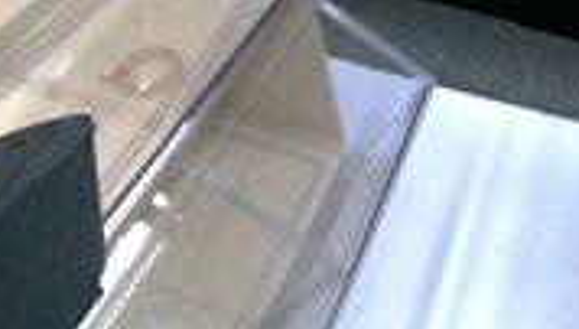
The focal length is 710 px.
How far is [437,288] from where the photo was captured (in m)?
0.38

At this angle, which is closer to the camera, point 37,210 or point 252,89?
point 37,210

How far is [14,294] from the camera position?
81mm

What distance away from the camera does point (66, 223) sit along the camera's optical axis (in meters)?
0.09

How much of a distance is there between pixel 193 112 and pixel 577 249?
0.939 feet

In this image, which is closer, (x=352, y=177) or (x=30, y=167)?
(x=30, y=167)

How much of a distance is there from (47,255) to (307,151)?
35.3cm

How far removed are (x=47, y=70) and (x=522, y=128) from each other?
29.7 centimetres

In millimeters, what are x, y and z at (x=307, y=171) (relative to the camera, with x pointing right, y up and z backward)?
(12, -3, -430)

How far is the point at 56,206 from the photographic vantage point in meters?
0.09

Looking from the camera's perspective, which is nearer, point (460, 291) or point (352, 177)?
point (460, 291)

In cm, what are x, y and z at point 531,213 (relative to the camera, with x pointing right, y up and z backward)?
(14.4, -2.9, -41.1)

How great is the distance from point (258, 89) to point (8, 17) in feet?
0.53

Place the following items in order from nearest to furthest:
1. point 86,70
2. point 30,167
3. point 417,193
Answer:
point 30,167 → point 86,70 → point 417,193

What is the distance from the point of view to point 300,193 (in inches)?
16.55

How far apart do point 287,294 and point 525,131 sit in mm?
191

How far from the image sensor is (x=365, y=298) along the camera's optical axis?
38.0 cm

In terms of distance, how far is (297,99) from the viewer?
0.42 metres

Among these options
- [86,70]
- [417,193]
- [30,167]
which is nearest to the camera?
[30,167]

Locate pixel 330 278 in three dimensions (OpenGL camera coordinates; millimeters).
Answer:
(18, -47, -300)

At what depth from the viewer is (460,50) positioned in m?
1.42

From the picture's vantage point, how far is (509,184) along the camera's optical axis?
425mm

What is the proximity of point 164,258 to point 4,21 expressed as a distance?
15.5 cm
